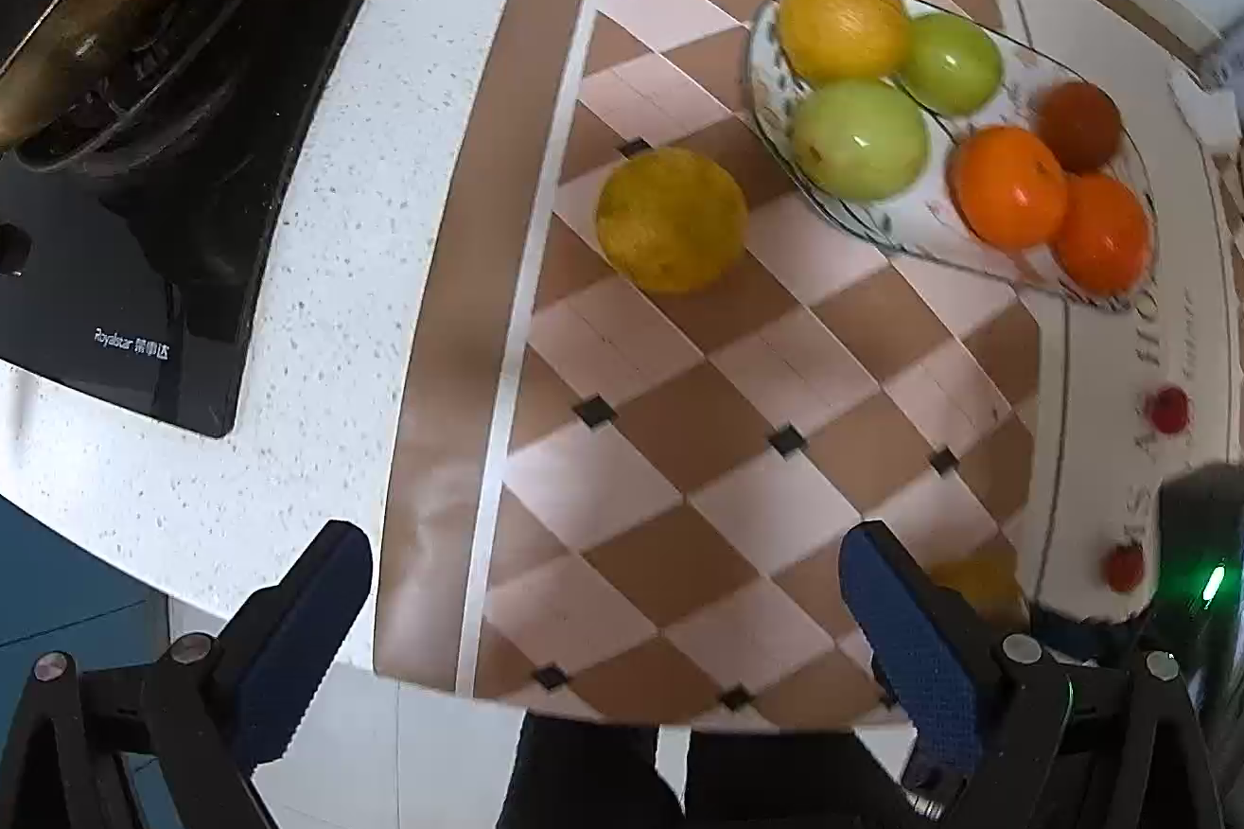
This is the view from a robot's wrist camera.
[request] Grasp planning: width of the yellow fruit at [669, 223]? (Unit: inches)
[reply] 2.2 in
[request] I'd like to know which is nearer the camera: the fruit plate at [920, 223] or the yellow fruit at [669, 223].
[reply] The yellow fruit
